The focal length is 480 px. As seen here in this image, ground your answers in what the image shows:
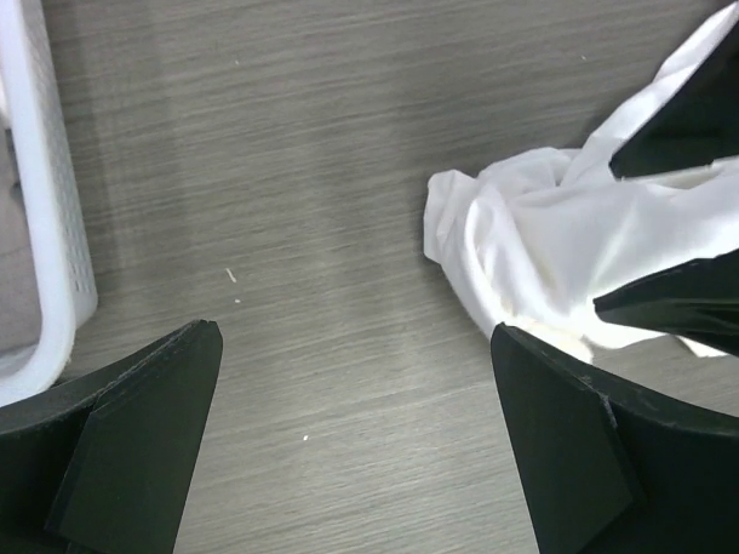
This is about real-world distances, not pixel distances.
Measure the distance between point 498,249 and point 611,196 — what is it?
0.203 feet

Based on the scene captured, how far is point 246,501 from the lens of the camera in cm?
31.2

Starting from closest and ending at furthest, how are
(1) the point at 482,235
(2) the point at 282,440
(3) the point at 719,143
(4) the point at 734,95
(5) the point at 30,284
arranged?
(4) the point at 734,95, (3) the point at 719,143, (1) the point at 482,235, (5) the point at 30,284, (2) the point at 282,440

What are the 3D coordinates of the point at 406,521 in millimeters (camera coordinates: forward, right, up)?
(319, 25, -165)

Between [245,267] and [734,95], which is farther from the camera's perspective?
[245,267]

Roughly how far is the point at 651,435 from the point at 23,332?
1.004 ft

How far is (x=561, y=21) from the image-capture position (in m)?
0.344

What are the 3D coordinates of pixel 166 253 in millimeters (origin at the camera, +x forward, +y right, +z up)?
(315, -135, 15)

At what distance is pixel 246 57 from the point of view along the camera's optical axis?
1.069 ft

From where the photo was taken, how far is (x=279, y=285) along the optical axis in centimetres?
32.0

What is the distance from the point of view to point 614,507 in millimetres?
79

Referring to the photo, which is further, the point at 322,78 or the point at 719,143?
the point at 322,78

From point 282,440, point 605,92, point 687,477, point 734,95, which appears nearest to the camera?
point 687,477

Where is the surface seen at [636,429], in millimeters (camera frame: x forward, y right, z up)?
(73, 41, -24)

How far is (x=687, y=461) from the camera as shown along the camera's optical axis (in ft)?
0.202

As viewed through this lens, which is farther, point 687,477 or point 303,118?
point 303,118

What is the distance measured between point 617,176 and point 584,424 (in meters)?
0.168

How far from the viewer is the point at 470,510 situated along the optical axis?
32.2 centimetres

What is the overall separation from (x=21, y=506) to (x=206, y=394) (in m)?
0.075

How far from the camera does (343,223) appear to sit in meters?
0.325

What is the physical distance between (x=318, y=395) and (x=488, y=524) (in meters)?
0.146

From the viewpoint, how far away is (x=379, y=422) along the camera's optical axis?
32.1cm

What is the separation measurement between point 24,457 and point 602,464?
9.0 cm
